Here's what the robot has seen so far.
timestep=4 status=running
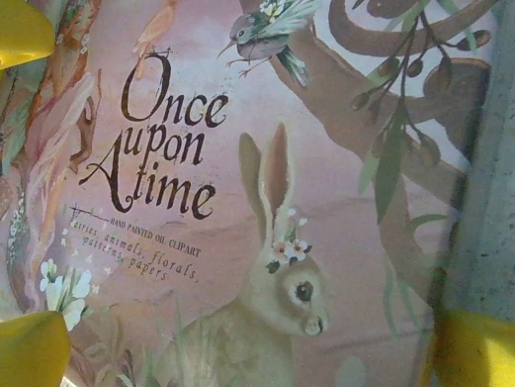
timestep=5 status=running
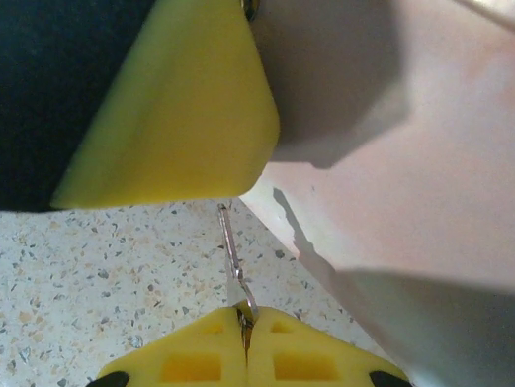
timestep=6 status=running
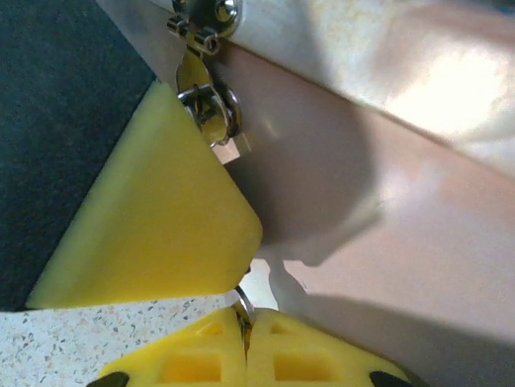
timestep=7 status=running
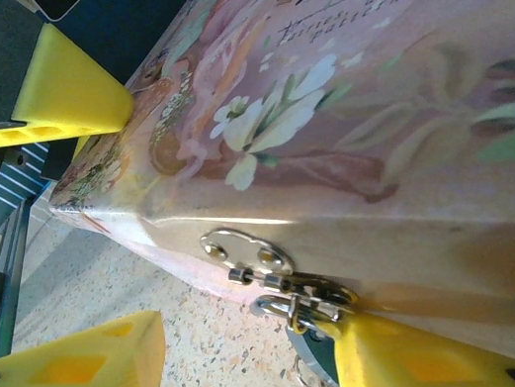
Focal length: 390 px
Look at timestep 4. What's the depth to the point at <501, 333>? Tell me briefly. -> Approximately 0.078m.
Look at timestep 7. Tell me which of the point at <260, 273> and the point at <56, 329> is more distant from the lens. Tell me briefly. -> The point at <56, 329>.
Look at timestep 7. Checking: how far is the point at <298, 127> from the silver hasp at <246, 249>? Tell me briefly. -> ~0.026m
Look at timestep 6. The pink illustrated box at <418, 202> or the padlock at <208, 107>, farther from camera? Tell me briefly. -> Looks like the padlock.
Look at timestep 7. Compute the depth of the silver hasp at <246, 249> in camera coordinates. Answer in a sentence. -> The silver hasp at <246, 249> sits about 0.079m away.
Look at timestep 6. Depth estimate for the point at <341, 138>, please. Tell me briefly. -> 0.066m, roughly.
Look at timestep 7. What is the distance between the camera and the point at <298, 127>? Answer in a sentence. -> It's about 0.071m away.
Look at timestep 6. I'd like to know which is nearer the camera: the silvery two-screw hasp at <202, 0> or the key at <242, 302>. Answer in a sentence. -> The silvery two-screw hasp is closer.
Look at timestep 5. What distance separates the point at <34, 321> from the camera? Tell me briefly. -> Approximately 0.145m.
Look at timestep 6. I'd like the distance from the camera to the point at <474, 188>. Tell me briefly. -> 0.052m, roughly.
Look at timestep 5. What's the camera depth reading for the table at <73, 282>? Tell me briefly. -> Looks like 0.151m.
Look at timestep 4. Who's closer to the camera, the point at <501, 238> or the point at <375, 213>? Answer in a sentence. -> The nearer one is the point at <375, 213>.
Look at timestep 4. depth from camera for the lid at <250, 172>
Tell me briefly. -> Roughly 0.107m.
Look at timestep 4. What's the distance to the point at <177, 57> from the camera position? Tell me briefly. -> Depth: 0.133m.
